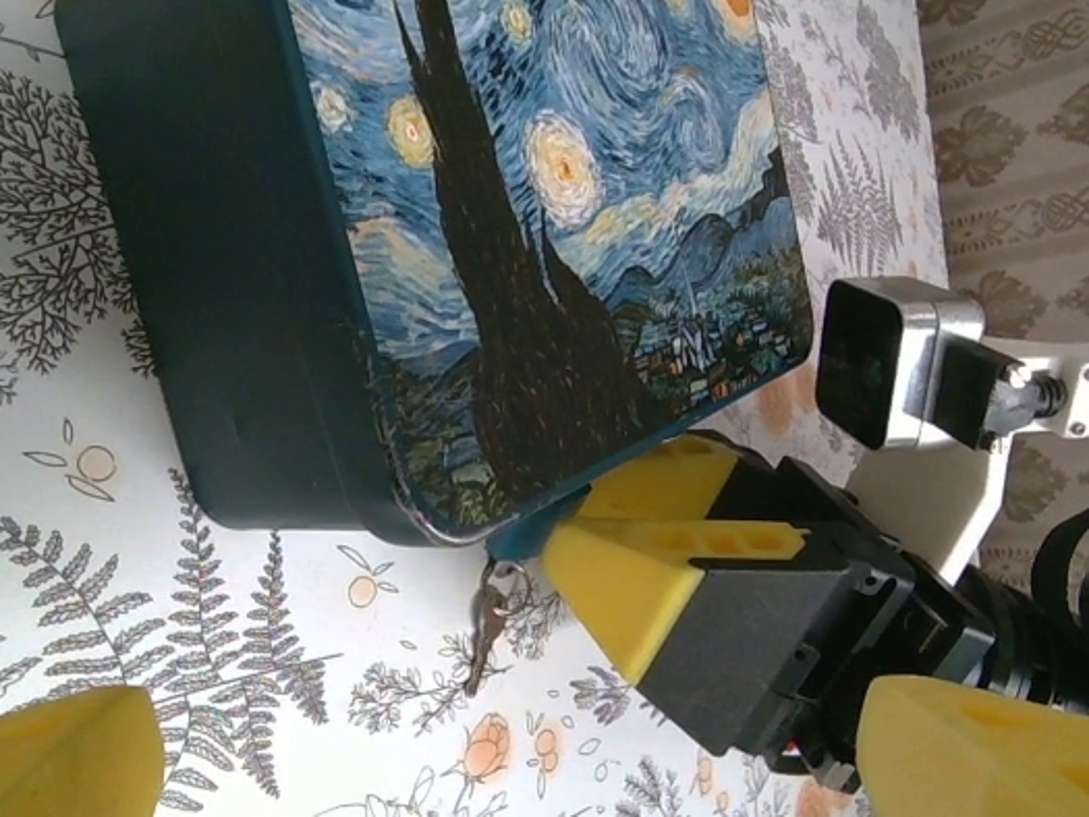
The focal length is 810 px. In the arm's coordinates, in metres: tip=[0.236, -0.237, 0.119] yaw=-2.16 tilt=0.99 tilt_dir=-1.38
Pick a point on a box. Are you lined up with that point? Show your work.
Box: at (509, 191)
Spot straight below the gripper: (129, 656)
Gap right in the picture ≈ 0.031 m
Gap up in the picture ≈ 0.085 m
Picture right, in the arm's axes = (cos(yaw), sin(yaw)) = (cos(-2.16), sin(-2.16)) = (-0.556, -0.831)
Picture up, in the arm's axes = (-sin(yaw), cos(yaw)) = (0.831, -0.556)
Move = gap right × picture right + gap up × picture up = 0.031 × (-0.556, -0.831) + 0.085 × (0.831, -0.556) = (0.053, -0.073) m
Goal = tip + move = (0.236, -0.237) + (0.053, -0.073) = (0.289, -0.310) m
Distance to move = √(0.053² + (-0.073)²) = 0.090 m
Lined up (within 0.02 m)? 0.090 ≥ 0.02, so no
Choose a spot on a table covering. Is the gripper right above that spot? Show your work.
Table covering: at (11, 523)
Spot straight below the gripper: (129, 656)
Gap right in the picture ≈ -0.024 m
Gap up in the picture ≈ 0.026 m
Picture right, in the arm's axes = (cos(yaw), sin(yaw)) = (cos(-2.16), sin(-2.16)) = (-0.556, -0.831)
Picture up, in the arm's axes = (-sin(yaw), cos(yaw)) = (0.831, -0.556)
Move = gap right × picture right + gap up × picture up = -0.024 × (-0.556, -0.831) + 0.026 × (0.831, -0.556) = (0.035, 0.005) m
Goal = tip + move = (0.236, -0.237) + (0.035, 0.005) = (0.271, -0.232) m
Distance to move = √(0.035² + 0.005²) = 0.035 m
Lined up (within 0.02 m)? 0.035 ≥ 0.02, so no
